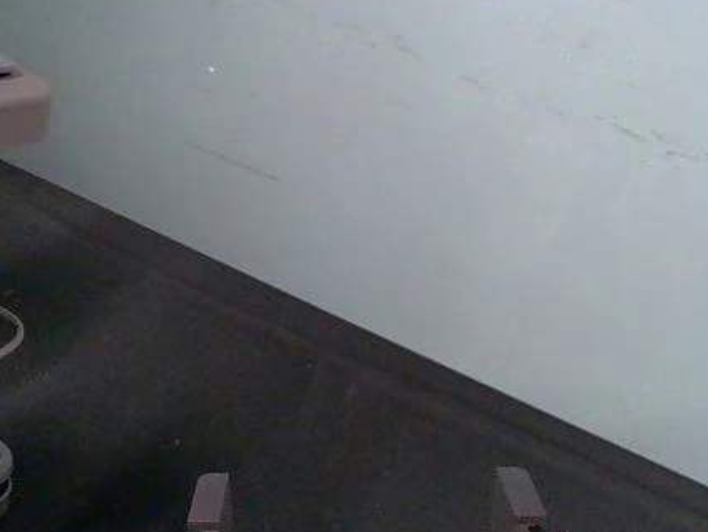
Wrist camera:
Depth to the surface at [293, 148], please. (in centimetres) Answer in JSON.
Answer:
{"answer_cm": 70.4}
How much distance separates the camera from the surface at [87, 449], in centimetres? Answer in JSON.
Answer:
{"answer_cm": 27.8}
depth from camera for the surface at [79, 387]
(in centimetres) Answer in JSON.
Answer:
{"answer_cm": 30.5}
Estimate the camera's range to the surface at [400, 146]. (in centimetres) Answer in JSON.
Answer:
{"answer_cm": 67.4}
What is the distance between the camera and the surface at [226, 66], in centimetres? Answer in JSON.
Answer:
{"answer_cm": 68.8}
